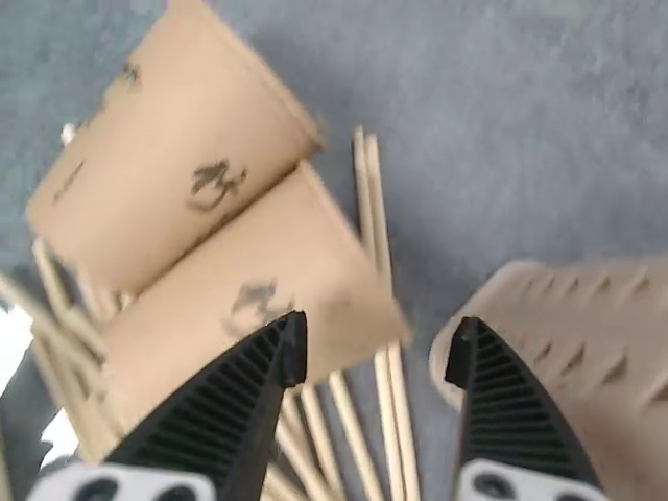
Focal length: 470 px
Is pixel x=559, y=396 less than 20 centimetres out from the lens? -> Yep
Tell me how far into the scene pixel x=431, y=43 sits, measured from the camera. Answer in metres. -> Roughly 0.227 metres
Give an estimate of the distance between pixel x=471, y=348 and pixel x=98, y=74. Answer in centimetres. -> Roughly 20.0 centimetres
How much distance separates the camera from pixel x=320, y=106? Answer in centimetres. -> Roughly 22.0 centimetres
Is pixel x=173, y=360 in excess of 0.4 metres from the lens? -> Nope
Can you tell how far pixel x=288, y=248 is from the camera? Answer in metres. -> Roughly 0.150 metres
